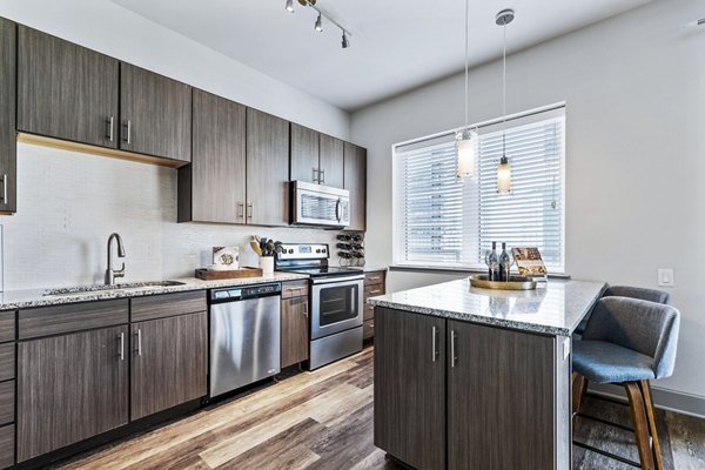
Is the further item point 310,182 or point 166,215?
point 310,182

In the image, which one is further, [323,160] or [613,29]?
[323,160]

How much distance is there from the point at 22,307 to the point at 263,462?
149cm

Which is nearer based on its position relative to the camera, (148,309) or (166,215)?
(148,309)

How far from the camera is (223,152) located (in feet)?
9.29

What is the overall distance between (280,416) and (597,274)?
2.65 m

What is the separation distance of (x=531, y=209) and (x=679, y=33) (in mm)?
1533

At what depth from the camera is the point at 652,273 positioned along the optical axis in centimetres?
237

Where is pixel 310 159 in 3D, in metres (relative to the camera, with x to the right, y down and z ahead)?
(-0.46, -0.83, 3.57)

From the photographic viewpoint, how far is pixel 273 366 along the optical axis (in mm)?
2799

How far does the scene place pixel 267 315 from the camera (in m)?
2.76

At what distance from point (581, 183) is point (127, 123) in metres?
3.48

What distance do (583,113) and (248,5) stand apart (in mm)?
2780

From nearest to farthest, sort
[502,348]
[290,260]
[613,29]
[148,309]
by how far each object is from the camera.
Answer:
[502,348], [148,309], [613,29], [290,260]

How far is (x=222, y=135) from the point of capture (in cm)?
282

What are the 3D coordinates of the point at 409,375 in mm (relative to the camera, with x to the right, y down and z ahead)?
(289, 711, 1655)

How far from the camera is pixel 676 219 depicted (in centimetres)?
229

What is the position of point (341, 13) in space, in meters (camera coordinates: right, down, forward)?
(-0.09, -1.72, 2.54)

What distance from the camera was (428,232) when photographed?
3.82 metres

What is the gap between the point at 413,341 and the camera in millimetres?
1638

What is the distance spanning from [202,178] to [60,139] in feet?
2.94

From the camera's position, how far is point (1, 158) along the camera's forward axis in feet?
5.92

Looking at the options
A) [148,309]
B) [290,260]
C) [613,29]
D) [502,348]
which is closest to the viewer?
[502,348]
